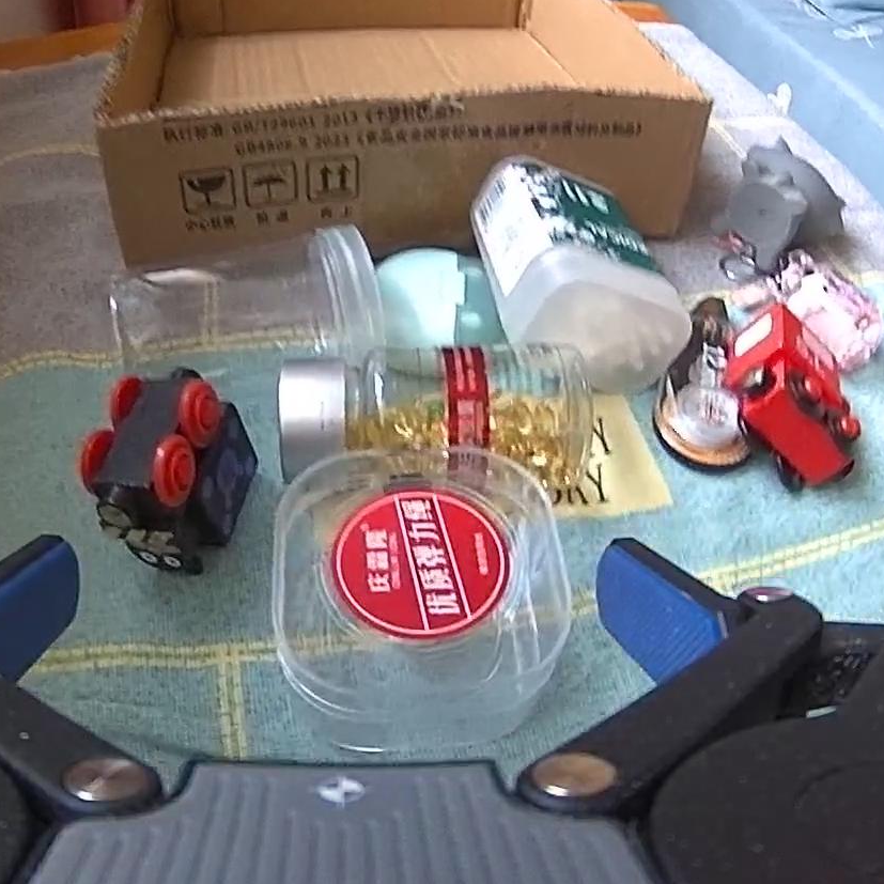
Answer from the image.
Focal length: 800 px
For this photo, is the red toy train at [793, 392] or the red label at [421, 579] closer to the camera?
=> red label
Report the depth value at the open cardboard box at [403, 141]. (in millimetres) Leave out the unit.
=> 297
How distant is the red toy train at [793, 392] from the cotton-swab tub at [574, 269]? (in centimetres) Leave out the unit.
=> 8.5
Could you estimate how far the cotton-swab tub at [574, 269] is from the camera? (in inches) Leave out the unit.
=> 9.9
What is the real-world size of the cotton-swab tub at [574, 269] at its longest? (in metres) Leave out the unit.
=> 0.102
